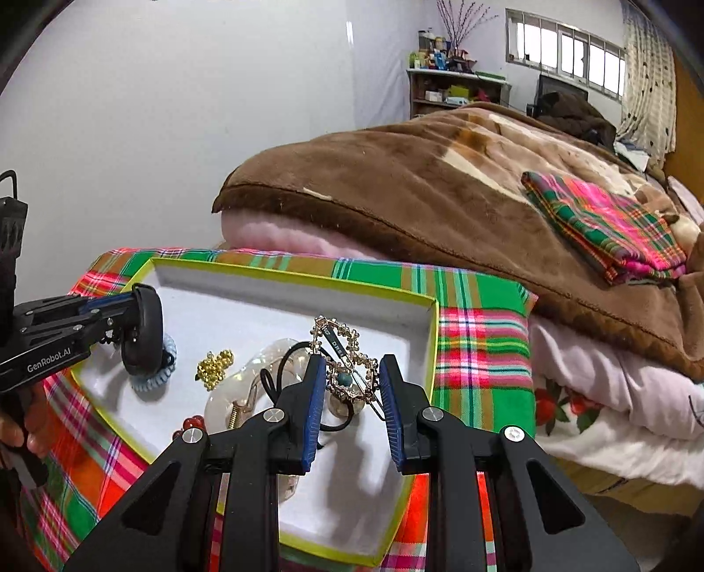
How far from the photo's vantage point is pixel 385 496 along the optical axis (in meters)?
0.112

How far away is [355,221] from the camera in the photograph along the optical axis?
285mm

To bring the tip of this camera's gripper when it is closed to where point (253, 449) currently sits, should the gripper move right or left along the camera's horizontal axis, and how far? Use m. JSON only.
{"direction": "left", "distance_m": 0.027}

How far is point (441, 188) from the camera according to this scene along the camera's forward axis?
35.9 centimetres

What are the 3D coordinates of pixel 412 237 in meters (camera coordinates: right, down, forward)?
(0.067, -0.062, 0.281)

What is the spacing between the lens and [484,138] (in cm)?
48.9

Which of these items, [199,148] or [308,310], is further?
[199,148]

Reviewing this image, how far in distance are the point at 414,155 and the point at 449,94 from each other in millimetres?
1825

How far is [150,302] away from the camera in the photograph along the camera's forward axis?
0.145 meters

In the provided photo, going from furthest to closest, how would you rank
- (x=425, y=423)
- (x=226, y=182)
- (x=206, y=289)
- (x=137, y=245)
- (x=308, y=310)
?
(x=137, y=245) > (x=226, y=182) > (x=206, y=289) > (x=308, y=310) > (x=425, y=423)

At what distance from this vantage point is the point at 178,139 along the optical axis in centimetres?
67.6

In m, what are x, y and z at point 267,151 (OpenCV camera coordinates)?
(-0.139, -0.243, 0.394)

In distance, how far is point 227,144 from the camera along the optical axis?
0.841 m

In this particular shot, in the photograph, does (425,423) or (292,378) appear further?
(292,378)

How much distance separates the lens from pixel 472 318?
0.182 m

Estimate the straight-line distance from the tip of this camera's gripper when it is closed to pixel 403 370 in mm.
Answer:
47

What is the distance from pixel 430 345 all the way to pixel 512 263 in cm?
20.0

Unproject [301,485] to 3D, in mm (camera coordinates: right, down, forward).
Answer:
(-26, 103, 119)

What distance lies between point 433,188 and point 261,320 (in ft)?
0.960

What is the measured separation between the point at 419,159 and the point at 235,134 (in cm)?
83.0

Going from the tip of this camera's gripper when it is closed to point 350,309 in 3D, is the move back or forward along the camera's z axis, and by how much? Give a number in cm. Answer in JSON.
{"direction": "forward", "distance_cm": 5.6}

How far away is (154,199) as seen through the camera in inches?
27.85

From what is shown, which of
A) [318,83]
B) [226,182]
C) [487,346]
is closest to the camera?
[487,346]

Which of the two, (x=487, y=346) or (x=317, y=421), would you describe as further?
(x=487, y=346)

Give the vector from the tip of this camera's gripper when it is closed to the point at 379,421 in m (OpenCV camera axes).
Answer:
(0.016, 0.035, 0.013)

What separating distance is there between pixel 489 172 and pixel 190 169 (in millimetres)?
932

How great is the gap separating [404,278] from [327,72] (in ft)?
4.479
